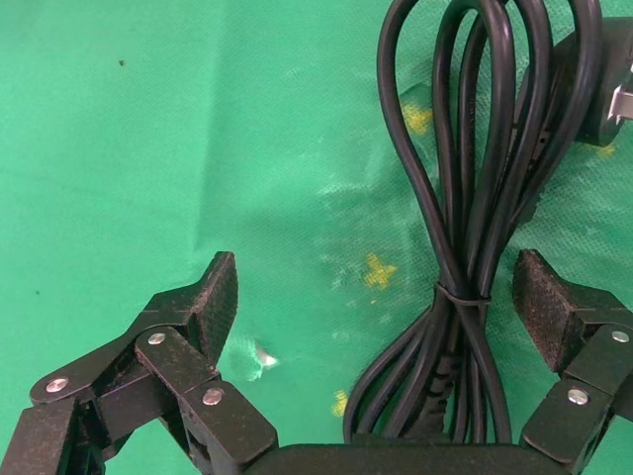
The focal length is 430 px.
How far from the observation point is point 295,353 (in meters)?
0.197

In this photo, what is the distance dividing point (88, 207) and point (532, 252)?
0.697ft

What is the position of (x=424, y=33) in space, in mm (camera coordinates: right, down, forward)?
(39, -73, 151)

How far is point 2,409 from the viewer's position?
0.293 m

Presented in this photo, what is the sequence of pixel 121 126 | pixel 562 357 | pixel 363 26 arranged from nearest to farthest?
pixel 562 357 → pixel 363 26 → pixel 121 126

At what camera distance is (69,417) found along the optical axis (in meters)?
0.085

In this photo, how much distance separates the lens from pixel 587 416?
7.5 cm

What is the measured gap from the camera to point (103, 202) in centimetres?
22.7

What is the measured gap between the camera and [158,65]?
0.200 m

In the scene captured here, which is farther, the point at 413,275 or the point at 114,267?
the point at 114,267

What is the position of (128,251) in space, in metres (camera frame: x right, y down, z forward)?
(-0.095, 0.007, 0.227)

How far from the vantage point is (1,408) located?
29.3cm

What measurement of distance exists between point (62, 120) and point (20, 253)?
3.36 inches

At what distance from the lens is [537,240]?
0.492 feet

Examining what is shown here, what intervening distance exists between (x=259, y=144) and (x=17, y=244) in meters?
0.168

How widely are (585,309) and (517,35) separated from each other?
9.2 cm

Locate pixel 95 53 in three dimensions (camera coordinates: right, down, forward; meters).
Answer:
(-0.105, -0.088, 0.214)

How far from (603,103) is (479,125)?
0.042 m

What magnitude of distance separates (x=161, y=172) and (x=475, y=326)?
0.156 meters

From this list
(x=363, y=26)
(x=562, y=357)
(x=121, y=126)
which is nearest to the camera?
(x=562, y=357)

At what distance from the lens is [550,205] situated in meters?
0.146

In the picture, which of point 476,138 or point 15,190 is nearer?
point 476,138

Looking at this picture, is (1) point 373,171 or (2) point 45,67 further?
(2) point 45,67
